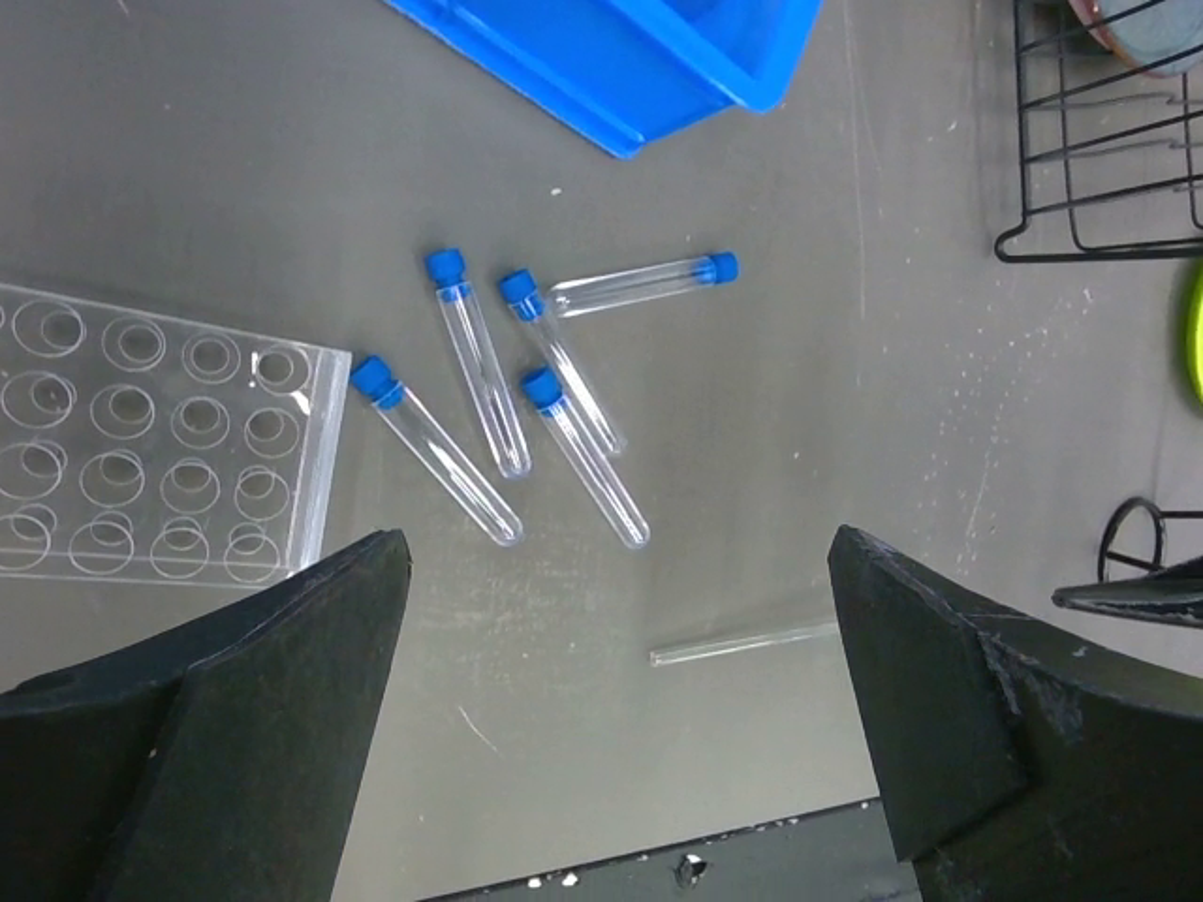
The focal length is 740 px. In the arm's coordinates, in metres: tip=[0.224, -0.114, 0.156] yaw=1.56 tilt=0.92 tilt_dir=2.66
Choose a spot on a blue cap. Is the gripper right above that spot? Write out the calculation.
Blue cap: pixel (373, 380)
Going straight down, the gripper lands at: (427, 478)
Offset right in the picture ≈ -0.020 m
Offset up in the picture ≈ 0.036 m
Picture right, in the arm's axes = (cos(yaw), sin(yaw)) = (cos(1.56), sin(1.56)) = (0.011, 1.000)
Picture up, in the arm's axes = (-sin(yaw), cos(yaw)) = (-1.000, 0.011)
Move = offset right · picture right + offset up · picture up = -0.020 · (0.011, 1.000) + 0.036 · (-1.000, 0.011) = (-0.036, -0.020) m
New position = tip + move = (0.224, -0.114) + (-0.036, -0.020) = (0.188, -0.134) m
Distance to move = √((-0.036)² + (-0.020)²) = 0.041 m
Lined up (within 0.02 m)? 0.041 ≥ 0.02, so no
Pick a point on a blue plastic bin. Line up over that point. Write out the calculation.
Blue plastic bin: pixel (628, 70)
Going straight down, the gripper lands at: (427, 478)
Offset right in the picture ≈ 0.053 m
Offset up in the picture ≈ 0.135 m
Picture right, in the arm's axes = (cos(yaw), sin(yaw)) = (cos(1.56), sin(1.56)) = (0.011, 1.000)
Picture up, in the arm's axes = (-sin(yaw), cos(yaw)) = (-1.000, 0.011)
Move = offset right · picture right + offset up · picture up = 0.053 · (0.011, 1.000) + 0.135 · (-1.000, 0.011) = (-0.134, 0.054) m
New position = tip + move = (0.224, -0.114) + (-0.134, 0.054) = (0.090, -0.060) m
Distance to move = √((-0.134)² + 0.054²) = 0.144 m
Already lined up (within 0.02 m)? 0.144 ≥ 0.02, so no
